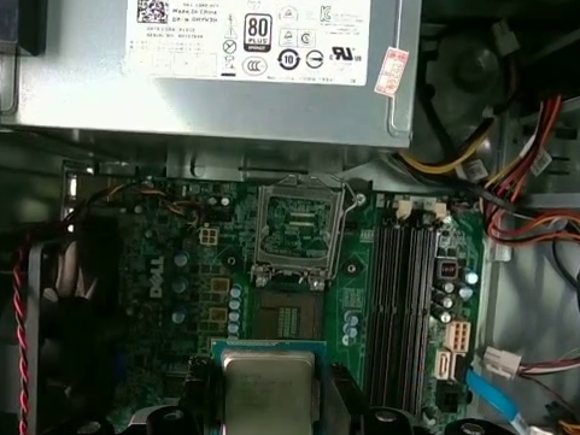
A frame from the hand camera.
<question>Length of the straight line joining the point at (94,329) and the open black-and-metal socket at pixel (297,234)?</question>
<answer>~13.4 centimetres</answer>
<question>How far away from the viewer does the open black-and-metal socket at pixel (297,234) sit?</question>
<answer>~29.8 centimetres</answer>
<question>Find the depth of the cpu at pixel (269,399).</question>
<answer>~15.4 centimetres</answer>
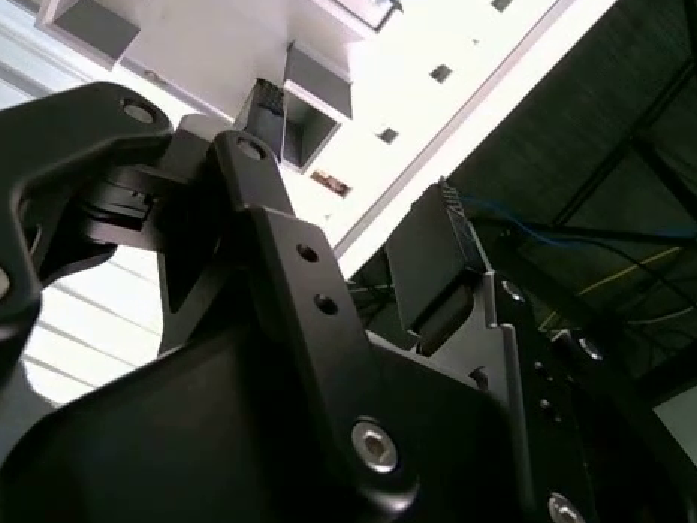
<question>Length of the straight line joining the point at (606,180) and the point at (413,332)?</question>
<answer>~126.7 centimetres</answer>
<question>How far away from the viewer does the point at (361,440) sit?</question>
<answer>~6.9 centimetres</answer>
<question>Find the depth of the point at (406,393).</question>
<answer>~8.9 centimetres</answer>
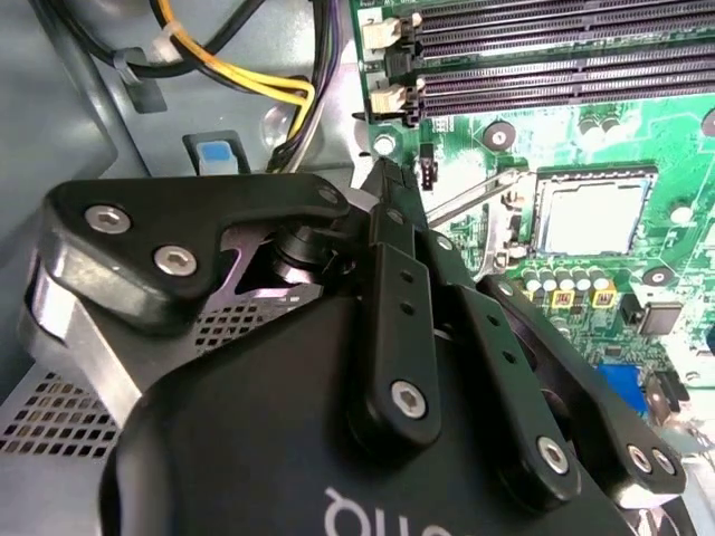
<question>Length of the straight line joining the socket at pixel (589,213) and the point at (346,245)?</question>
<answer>~11.4 centimetres</answer>
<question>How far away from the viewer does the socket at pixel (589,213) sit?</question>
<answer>~17.8 centimetres</answer>
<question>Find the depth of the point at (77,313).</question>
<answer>~7.2 centimetres</answer>
